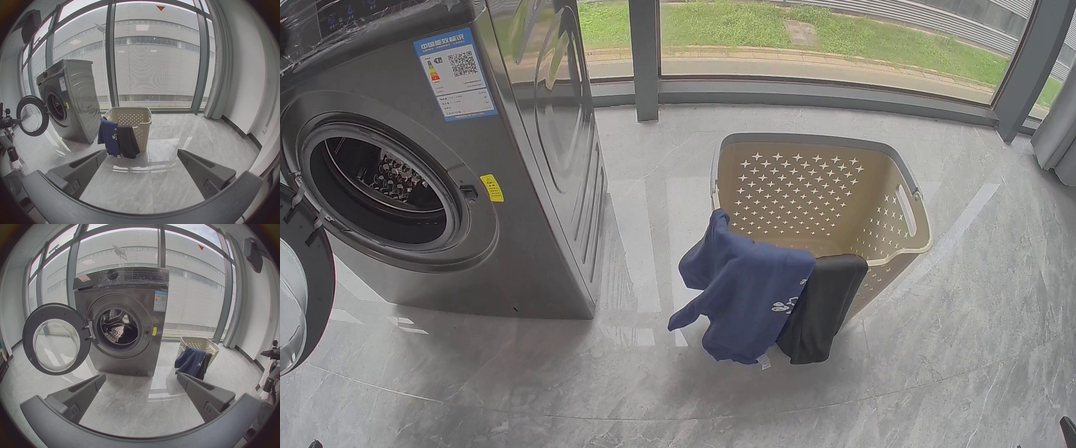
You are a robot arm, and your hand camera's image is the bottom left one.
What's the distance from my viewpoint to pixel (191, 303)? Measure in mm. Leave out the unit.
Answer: 1074
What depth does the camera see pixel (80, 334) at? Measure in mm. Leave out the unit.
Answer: 402
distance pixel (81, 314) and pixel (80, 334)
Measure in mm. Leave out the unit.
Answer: 143
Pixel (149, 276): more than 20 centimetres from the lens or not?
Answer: yep
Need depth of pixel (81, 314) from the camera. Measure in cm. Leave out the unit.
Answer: 42.5
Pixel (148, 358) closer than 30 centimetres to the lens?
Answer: nope
